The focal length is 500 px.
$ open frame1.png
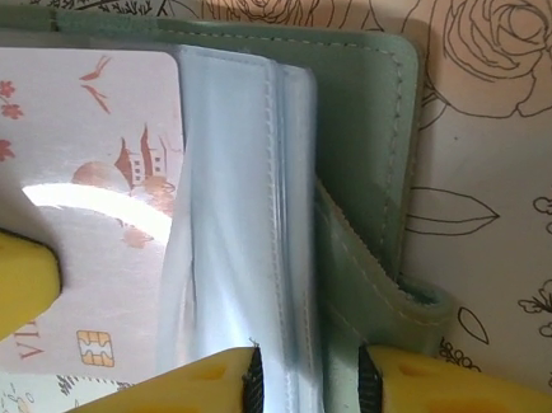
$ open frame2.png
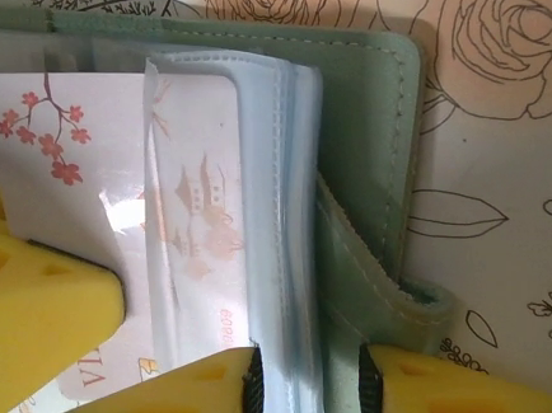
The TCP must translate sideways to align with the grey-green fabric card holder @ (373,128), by 10 millimetres right.
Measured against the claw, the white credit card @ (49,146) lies left.
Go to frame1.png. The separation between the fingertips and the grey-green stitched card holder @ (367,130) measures 46 millimetres.
